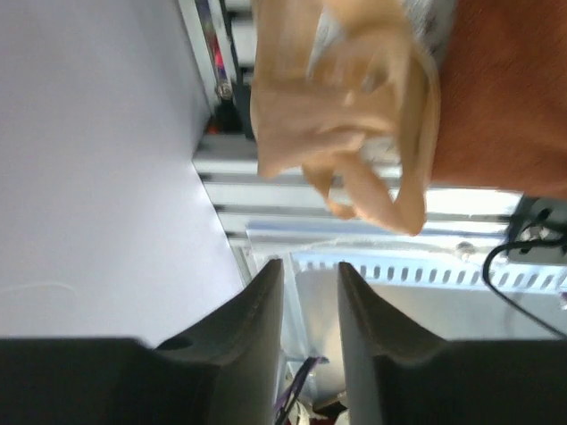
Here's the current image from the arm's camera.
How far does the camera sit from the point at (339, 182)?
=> 9.3 inches
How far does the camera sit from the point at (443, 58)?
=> 6.3 inches
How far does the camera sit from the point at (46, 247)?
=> 5.4 inches
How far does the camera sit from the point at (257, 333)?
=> 3.2 inches
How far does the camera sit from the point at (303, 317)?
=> 15.1 inches
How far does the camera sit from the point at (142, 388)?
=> 1.4 inches
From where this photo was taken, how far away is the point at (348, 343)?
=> 3.8 inches
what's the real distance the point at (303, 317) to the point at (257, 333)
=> 12.4 inches
